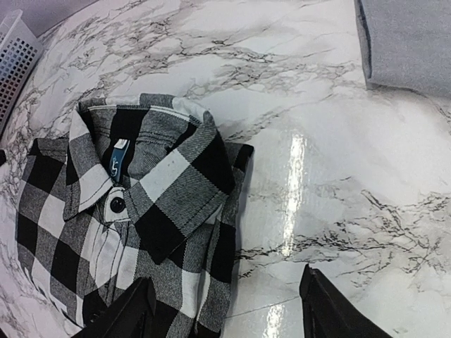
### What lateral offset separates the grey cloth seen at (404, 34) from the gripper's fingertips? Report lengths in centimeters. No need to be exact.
15cm right.

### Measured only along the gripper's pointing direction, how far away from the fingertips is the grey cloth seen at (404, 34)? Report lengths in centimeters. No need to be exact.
11cm.

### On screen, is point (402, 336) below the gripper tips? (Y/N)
Y.

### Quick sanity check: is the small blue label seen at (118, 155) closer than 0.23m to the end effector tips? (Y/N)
Y.

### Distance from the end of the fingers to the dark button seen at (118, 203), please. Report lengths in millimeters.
113mm.

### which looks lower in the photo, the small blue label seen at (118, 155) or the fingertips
The fingertips.

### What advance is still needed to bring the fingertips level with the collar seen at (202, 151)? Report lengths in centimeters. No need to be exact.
7cm.

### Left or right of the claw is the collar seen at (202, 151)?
Left.

